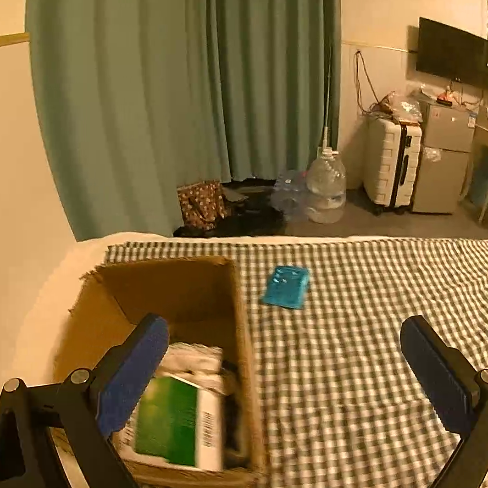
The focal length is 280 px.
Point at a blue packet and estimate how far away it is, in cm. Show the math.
Pixel: (287, 287)
Edges: (266, 282), (308, 290)
Span in the image = √((308 − 266)² + (290 − 282)²) = 43 px
Physical span ≈ 7.7 cm
Distance = focal length × physical span / span in the image = 280 × 7.7 / 43 = 50.1 cm
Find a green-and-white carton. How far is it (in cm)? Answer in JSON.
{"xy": [178, 422], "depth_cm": 19.3}
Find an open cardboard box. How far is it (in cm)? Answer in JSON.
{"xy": [185, 289], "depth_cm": 38.8}
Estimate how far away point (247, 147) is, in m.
2.067
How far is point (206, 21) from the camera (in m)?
1.455
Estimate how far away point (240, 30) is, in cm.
156.6
